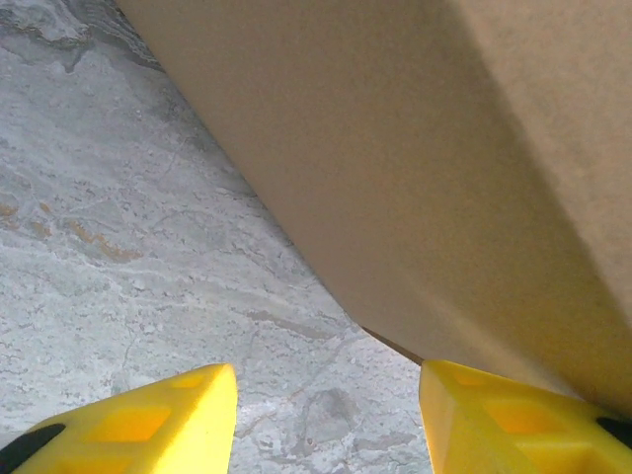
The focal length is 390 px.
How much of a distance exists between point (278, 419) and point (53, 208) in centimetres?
14.7

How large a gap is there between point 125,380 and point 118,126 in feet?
0.389

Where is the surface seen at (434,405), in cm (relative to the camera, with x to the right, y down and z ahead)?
(2.4, 3.5, 8.1)

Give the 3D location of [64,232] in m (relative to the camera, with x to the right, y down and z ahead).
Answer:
(-0.115, -0.002, 0.173)

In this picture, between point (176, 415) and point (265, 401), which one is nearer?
point (176, 415)

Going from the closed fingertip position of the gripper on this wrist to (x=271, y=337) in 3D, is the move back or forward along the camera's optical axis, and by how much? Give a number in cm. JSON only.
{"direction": "forward", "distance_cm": 10.5}

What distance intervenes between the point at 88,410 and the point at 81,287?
0.126m

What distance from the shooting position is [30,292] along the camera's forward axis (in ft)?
0.555

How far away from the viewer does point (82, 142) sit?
0.175 m

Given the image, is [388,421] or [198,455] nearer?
[198,455]

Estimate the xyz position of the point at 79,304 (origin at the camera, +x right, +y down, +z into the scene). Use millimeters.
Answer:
(-110, 30, 174)

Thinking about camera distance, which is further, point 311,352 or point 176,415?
point 311,352

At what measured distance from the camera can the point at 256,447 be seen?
0.196 metres

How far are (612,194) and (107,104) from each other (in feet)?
0.641

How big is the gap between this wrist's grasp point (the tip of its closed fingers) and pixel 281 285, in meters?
0.109

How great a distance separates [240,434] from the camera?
194mm

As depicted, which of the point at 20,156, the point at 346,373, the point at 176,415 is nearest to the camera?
the point at 176,415

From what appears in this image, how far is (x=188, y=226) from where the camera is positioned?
0.187 m

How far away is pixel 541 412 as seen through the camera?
0.067 m

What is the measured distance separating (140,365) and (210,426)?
0.415 ft

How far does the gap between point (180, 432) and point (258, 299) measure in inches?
5.32

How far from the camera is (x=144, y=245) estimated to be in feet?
0.597

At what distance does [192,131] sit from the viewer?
0.616ft

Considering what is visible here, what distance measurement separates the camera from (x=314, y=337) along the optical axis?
0.669ft

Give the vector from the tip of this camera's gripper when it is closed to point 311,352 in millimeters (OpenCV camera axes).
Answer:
(-6, 25, 110)

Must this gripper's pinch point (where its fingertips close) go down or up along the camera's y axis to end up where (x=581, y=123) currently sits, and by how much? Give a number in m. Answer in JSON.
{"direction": "up", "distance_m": 0.049}

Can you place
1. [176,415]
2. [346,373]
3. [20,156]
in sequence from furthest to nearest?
[346,373]
[20,156]
[176,415]
